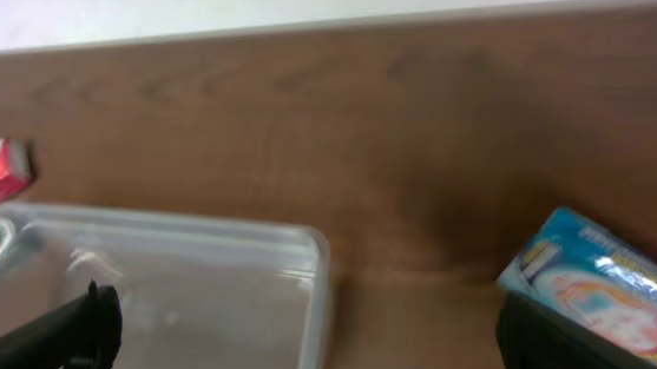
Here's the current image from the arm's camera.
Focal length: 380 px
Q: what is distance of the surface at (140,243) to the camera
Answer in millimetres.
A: 402 millimetres
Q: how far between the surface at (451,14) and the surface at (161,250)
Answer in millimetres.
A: 442 millimetres
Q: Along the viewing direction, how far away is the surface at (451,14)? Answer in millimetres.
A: 481 millimetres
